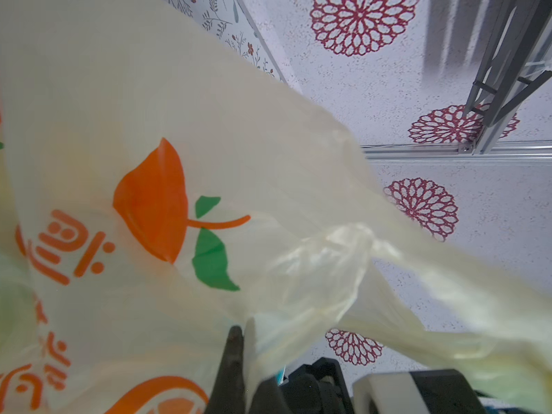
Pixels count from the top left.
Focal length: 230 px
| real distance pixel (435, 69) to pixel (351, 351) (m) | 0.736 |
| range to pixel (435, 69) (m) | 0.503 |
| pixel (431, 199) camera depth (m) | 0.731 |
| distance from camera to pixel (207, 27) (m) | 0.316 |
